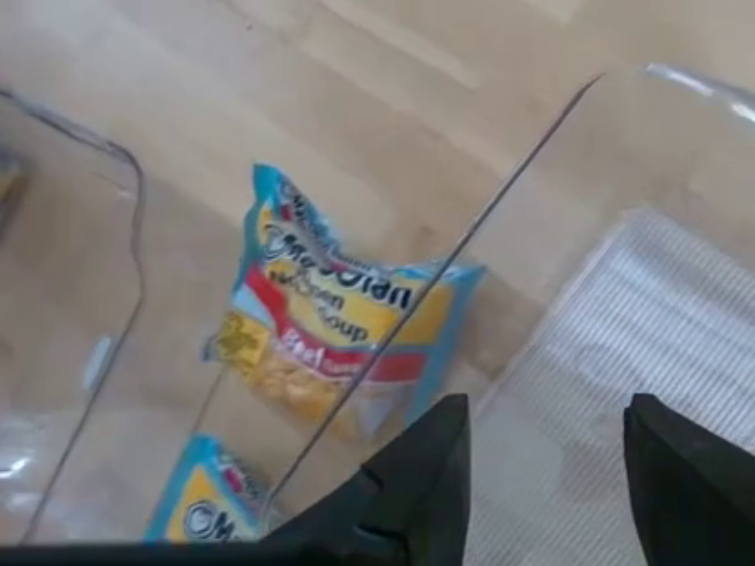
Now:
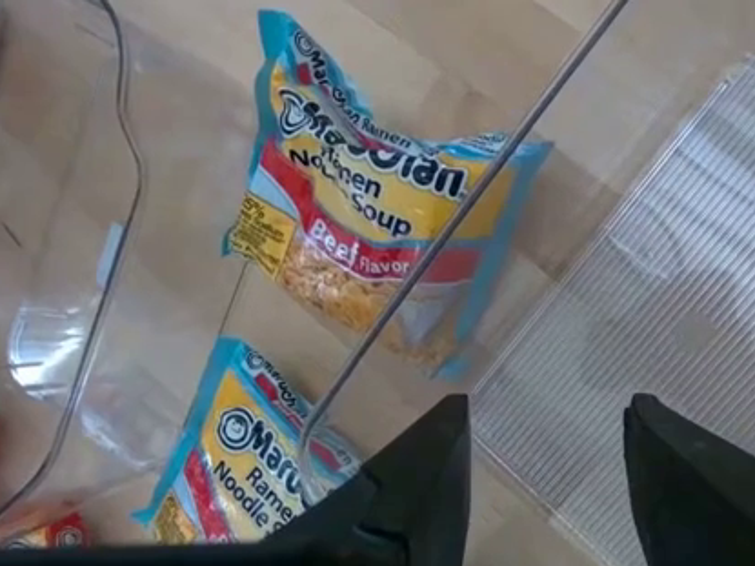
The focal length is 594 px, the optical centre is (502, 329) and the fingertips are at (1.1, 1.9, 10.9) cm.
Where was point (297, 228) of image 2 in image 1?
[271, 336]
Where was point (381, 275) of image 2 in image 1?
[340, 375]
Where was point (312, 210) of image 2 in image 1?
[285, 320]
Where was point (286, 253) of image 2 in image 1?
[260, 358]
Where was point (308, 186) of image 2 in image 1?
[283, 301]
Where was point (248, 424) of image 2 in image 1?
[212, 516]
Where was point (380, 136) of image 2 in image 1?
[345, 261]
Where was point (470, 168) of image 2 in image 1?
[417, 286]
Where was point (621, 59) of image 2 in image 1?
[539, 199]
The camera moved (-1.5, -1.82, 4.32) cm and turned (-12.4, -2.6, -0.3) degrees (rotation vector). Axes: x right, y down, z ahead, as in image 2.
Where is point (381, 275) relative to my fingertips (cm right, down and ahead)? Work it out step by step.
Match in image 1: (340, 375)
Lens distortion: small
Without the rotation = (340, 375) rotated by (12.4, 2.6, 0.3) degrees = (368, 245)
Disparity in y = 245 − 275 = -30 px
Pixels from centre = 245 − 329 = -84 px
Depth = (focal length × move down − pixels from centre × move ahead) / disparity = (594 × (-1.82) − (-84) × 4.32) / (-30) = (-1081.08 − (-362.88)) / (-30) = -718.2 / (-30) = 23.9 cm
Right of the camera = (x − centre x) × depth / focal length = (381 − 502) × 23.9 / 594 = -4.9 cm
Down from the camera = (y − centre y) × depth / focal length = (275 − 329) × 23.9 / 594 = -2.2 cm
Offset = (right, down, depth) − fingertips = (-4.9, -2.2, 23.9) − (1.1, 1.9, 10.9) = (-6.0, -4.1, 13.0) cm
Would the fingertips close on that exact spot? no
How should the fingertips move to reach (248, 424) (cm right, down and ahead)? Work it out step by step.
Match in image 1: (212, 516)
Lens distortion: small
Without the rotation = (212, 516) rotated by (12.4, 2.6, 0.3) degrees = (255, 378)
Disparity in y = 378 − 424 = -46 px
Pixels from centre = 378 − 329 = 49 px
Depth = (focal length × move down − pixels from centre × move ahead) / disparity = (594 × (-1.82) − 49 × 4.32) / (-46) = (-1081.08 − 211.68) / (-46) = -1292.76 / (-46) = 28.1 cm
Right of the camera = (x − centre x) × depth / focal length = (248 − 502) × 28.1 / 594 = -12.0 cm
Down from the camera = (y − centre y) × depth / focal length = (424 − 329) × 28.1 / 594 = 4.5 cm
Offset = (right, down, depth) − fingertips = (-12.0, 4.5, 28.1) − (1.1, 1.9, 10.9) = (-13.1, 2.6, 17.2) cm
Would the fingertips close on that exact spot? no
